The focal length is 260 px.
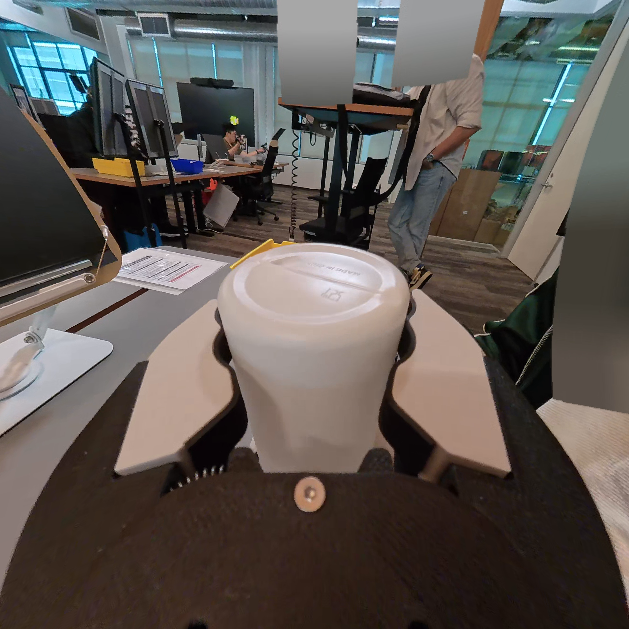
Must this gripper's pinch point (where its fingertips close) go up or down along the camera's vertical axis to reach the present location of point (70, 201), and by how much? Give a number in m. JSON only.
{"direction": "up", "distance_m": 0.138}

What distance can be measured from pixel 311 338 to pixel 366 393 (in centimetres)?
3.6

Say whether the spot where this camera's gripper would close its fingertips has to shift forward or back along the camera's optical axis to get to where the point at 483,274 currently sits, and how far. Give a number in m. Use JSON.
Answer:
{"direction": "forward", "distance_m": 2.875}

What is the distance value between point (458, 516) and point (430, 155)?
6.769ft

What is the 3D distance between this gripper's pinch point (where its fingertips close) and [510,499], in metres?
0.110

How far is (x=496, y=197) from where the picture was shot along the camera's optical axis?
13.186 ft

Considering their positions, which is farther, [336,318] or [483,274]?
[483,274]

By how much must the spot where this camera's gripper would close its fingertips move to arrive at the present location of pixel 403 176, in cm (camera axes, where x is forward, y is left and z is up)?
(161.4, -59.2, 91.0)

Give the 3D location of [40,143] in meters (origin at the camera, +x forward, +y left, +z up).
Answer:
(0.326, 0.339, 0.212)

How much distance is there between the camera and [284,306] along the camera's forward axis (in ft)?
0.288

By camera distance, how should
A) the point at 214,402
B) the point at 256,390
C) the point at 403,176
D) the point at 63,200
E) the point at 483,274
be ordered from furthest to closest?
the point at 483,274 → the point at 403,176 → the point at 63,200 → the point at 256,390 → the point at 214,402

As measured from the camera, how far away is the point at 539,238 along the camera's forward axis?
2959 mm

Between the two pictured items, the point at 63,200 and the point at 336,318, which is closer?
the point at 336,318

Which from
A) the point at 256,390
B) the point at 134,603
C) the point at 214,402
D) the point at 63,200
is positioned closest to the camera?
the point at 134,603

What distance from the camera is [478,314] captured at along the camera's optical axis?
218.5 centimetres

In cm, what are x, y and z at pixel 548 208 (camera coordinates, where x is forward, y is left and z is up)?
(290.5, -257.3, 116.7)

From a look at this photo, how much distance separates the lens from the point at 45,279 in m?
0.311

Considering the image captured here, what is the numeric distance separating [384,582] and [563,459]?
0.050m

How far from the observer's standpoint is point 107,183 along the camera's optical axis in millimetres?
2122

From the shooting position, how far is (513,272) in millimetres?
3148

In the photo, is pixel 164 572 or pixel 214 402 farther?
pixel 214 402

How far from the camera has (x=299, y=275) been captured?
0.105m

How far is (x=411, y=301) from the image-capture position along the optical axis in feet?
0.377

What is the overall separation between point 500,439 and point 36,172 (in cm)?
50.1

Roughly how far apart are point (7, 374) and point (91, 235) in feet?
0.730

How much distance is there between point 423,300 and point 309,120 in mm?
2063

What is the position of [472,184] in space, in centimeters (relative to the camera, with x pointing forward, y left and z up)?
(376.7, -226.1, 185.4)
